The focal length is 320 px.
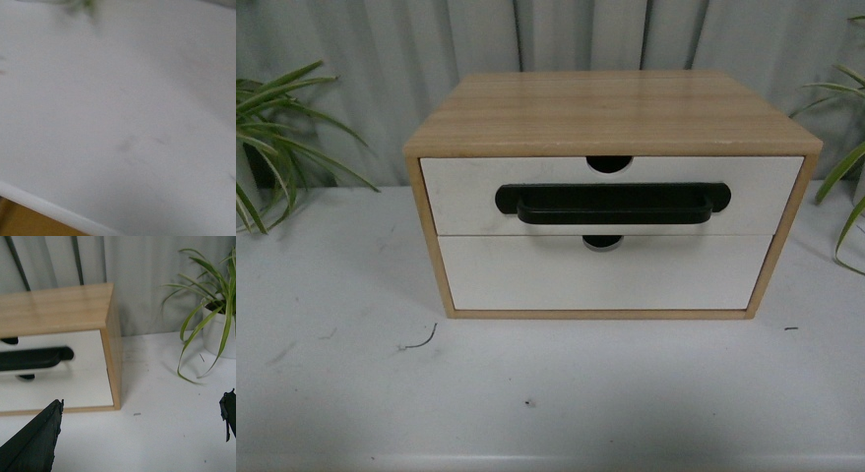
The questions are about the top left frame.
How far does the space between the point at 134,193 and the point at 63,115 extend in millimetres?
128

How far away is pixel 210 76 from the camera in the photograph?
49.0 cm

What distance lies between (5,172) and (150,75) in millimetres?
250

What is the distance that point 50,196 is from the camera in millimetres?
303

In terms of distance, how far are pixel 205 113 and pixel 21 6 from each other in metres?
0.347

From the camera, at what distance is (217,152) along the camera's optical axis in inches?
15.08

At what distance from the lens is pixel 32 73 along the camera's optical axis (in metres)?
0.428

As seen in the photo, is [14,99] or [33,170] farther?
[14,99]

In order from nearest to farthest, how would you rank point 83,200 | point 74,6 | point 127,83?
point 83,200 < point 127,83 < point 74,6

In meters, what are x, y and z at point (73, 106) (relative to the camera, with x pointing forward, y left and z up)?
(0.398, 0.056, 0.014)

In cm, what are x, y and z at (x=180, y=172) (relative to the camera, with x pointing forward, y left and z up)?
(35.4, -6.7, -5.9)

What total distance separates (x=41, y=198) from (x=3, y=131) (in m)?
0.097

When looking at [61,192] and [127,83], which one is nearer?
[61,192]

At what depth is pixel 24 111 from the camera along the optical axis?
37.8cm

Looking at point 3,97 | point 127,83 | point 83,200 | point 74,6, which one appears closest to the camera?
point 83,200

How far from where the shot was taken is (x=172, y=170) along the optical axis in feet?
1.161

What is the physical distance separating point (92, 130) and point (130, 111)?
0.197ft

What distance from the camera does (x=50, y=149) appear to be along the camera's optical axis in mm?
343

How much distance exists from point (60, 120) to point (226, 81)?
0.842 ft

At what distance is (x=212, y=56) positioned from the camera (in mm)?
529

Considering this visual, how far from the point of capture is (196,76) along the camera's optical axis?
0.484 metres

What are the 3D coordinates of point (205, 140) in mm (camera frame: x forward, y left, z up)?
(395, -102, -27)

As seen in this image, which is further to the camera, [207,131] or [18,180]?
[207,131]
